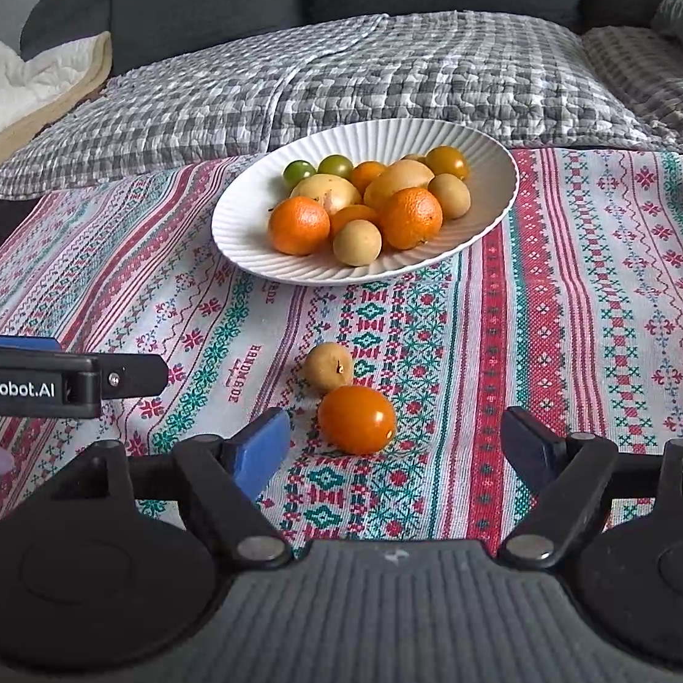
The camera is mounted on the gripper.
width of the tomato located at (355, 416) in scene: 3.5 centimeters
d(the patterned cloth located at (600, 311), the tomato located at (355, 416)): 14.1 centimeters
